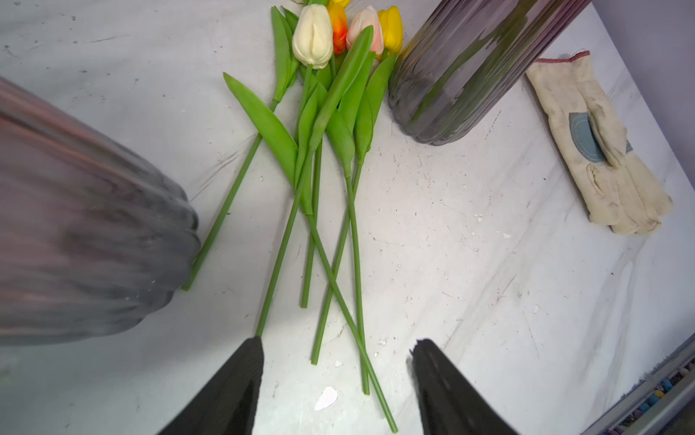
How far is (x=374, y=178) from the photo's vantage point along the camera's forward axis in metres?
0.240

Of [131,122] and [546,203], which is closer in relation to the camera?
[131,122]

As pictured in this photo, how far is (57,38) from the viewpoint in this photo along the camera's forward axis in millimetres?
195

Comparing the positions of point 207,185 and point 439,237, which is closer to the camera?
point 207,185

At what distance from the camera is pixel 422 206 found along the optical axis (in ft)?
0.809

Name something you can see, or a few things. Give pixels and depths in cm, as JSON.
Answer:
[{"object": "tulips", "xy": [317, 174], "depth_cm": 22.1}]

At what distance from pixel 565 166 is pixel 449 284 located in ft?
0.787

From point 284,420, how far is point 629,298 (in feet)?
1.329

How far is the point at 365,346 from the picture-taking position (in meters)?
0.196

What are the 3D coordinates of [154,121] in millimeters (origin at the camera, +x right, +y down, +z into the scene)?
(-153, -70, 199)

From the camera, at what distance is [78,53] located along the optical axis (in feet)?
0.645

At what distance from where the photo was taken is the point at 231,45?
0.762ft

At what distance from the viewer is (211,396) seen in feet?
0.214

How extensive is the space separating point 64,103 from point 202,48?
112 mm

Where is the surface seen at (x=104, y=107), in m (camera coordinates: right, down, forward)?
(-0.187, -0.079, 0.192)

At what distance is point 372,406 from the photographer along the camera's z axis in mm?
191

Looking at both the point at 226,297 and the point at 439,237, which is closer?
the point at 226,297

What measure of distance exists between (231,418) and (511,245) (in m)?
0.291
